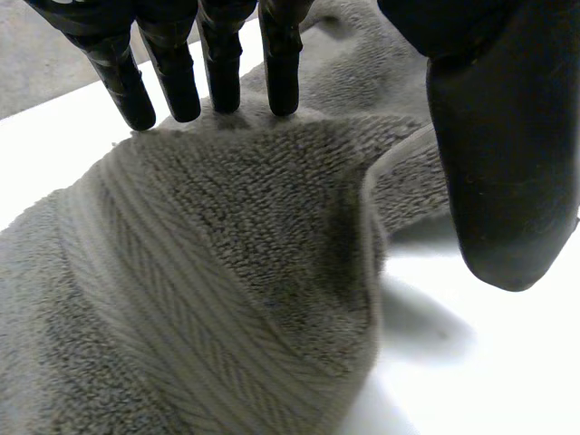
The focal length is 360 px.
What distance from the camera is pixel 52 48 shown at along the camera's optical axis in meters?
0.589

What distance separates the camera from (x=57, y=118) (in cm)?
53.4

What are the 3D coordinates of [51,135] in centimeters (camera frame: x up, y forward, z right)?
(11.8, 48.9, -33.2)

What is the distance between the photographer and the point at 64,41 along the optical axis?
594 millimetres

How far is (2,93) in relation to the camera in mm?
577

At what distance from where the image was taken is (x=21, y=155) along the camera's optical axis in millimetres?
453

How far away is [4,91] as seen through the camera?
0.578 m

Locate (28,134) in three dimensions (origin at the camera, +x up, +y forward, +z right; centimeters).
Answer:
(12.4, 50.8, -37.8)

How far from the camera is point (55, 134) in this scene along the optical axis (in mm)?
485

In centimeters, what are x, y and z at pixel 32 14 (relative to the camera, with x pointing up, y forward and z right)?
(32.7, 56.0, -41.0)

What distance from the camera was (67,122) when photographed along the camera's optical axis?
1.685ft

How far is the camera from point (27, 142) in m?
0.483
